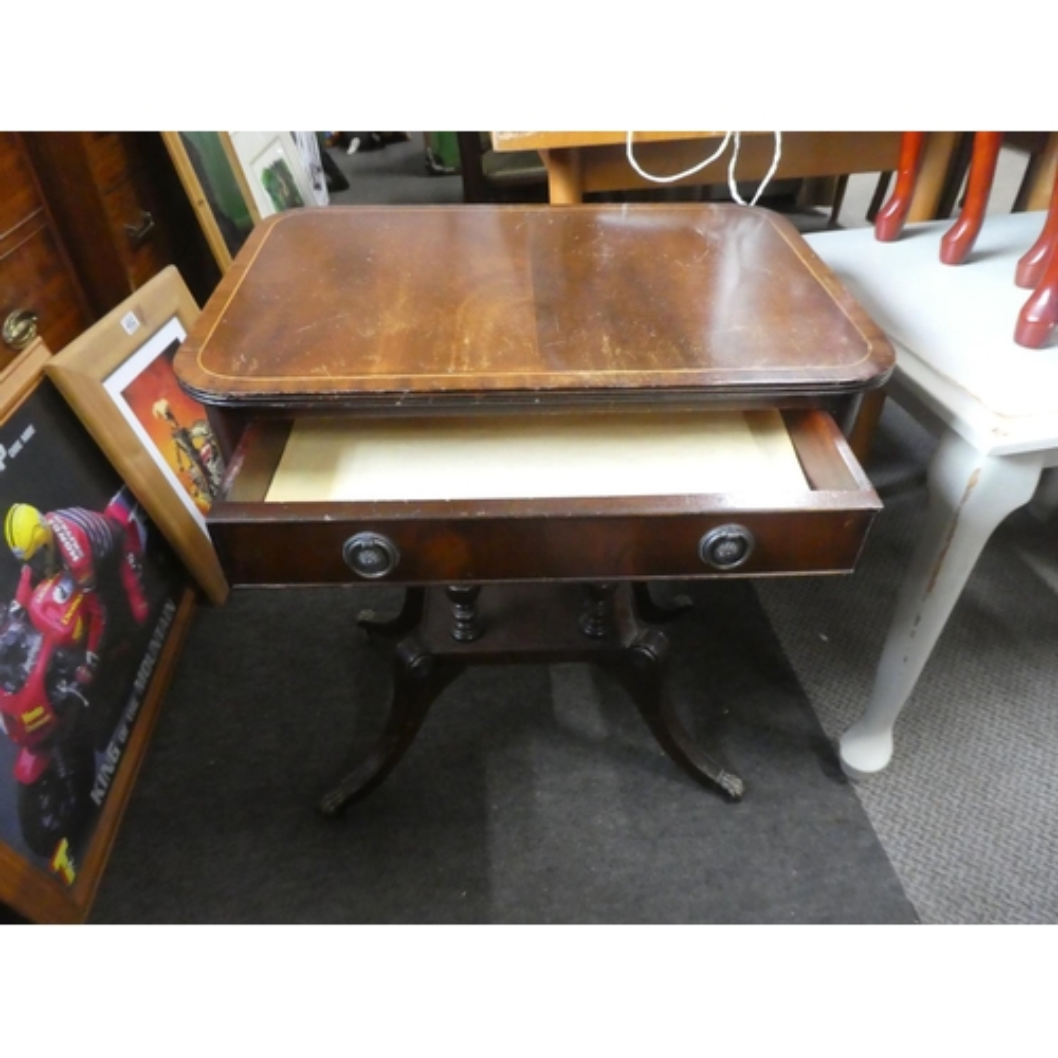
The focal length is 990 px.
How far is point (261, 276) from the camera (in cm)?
101.1
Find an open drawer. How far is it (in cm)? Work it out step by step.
Position in the image: (540, 500)
Opposite edges: (216, 506), (870, 494)
Size in pixels = sqrt((870 - 216)**2 + (506 - 494)**2) = 654 px
Physical size ~ 58.5 cm
Distance from the camera = focal length * physical size / size in pixels = 990 * 58.5 / 654 = 88.6 cm
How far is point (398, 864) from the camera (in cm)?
123.0
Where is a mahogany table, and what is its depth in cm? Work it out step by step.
Position in the image: (532, 428)
Opposite edges: (221, 434), (881, 384)
Size in pixels = sqrt((881 - 221)**2 + (434 - 384)**2) = 662 px
Physical size ~ 62.2 cm
Distance from the camera = focal length * physical size / size in pixels = 990 * 62.2 / 662 = 93.0 cm
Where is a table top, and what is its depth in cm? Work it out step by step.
Position in the image: (525, 312)
Opposite edges: (202, 318), (862, 312)
Size in pixels = sqrt((862 - 202)**2 + (318 - 312)**2) = 660 px
Physical size ~ 63.8 cm
Distance from the camera = focal length * physical size / size in pixels = 990 * 63.8 / 660 = 95.7 cm
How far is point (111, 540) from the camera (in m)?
1.31
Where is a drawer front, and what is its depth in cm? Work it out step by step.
Position in the image: (546, 527)
Opposite edges: (216, 534), (870, 521)
Size in pixels = sqrt((870 - 216)**2 + (534 - 521)**2) = 654 px
Physical size ~ 57.0 cm
Distance from the camera = focal length * physical size / size in pixels = 990 * 57.0 / 654 = 86.3 cm
